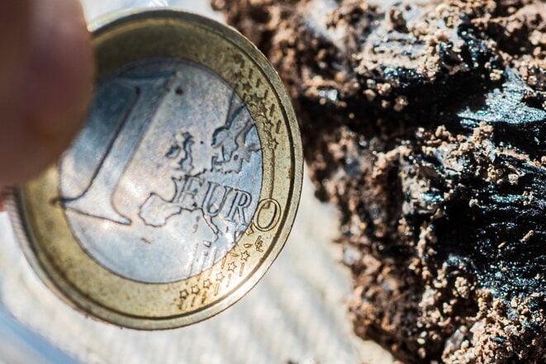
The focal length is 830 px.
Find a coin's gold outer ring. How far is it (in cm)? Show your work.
Position in the image: (265, 222)
Endpoints: (109, 321), (238, 34)
Apparent size = √((238 − 109)² + (321 − 34)²) = 315 px
Real size ≈ 2.3 cm
Depth = focal length × real size ÷ apparent size = 830 × 2.3 ÷ 315 = 6.1 cm
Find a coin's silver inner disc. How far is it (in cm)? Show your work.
Position in the image: (163, 172)
Endpoints: (135, 279), (191, 63)
Apparent size = √((191 − 135)² + (279 − 63)²) = 223 px
Real size ≈ 1.6 cm
Depth = focal length × real size ÷ apparent size = 830 × 1.6 ÷ 223 = 6.0 cm
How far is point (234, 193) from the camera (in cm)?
6.2
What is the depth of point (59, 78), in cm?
5.0
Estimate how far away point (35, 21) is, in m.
0.049
